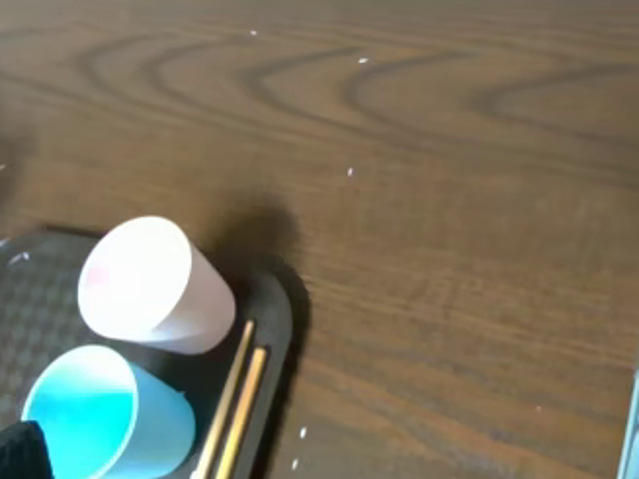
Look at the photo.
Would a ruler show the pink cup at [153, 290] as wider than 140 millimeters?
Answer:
no
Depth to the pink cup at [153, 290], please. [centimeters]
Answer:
~38.4 centimeters
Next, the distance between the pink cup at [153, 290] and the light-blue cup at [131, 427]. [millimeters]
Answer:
~83 millimeters
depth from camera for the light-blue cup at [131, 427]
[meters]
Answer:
~0.339 meters
